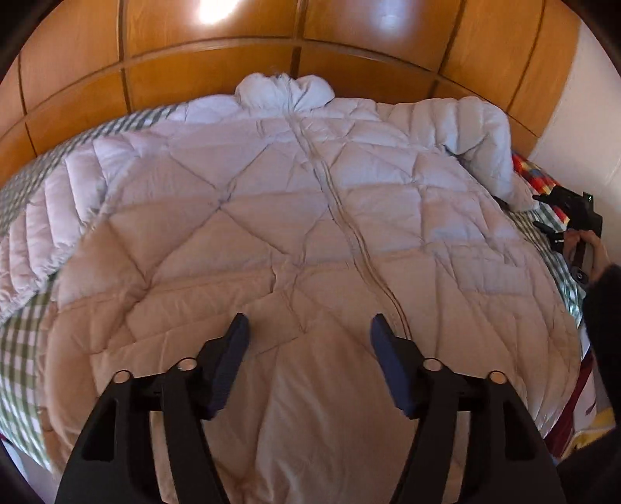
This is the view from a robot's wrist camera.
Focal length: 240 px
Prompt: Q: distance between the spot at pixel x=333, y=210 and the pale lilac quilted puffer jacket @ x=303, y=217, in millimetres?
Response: 27 mm

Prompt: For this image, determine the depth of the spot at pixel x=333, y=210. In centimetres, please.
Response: 19.0 cm

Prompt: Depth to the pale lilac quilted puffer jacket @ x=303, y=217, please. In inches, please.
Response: 7.1 in

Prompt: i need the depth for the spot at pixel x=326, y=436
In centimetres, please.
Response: 8.8 cm

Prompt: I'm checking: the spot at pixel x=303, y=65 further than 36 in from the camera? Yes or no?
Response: no

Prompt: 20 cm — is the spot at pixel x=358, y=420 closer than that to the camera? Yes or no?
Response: yes

